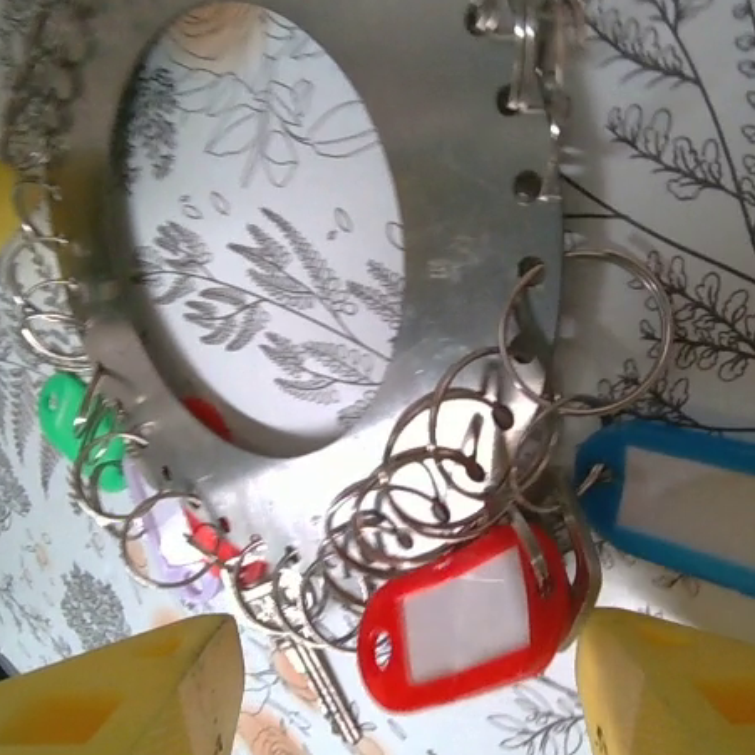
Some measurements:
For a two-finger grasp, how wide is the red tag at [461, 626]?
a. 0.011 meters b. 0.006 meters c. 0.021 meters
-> c. 0.021 meters
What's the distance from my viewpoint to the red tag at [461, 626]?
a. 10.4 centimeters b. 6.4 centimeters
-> a. 10.4 centimeters
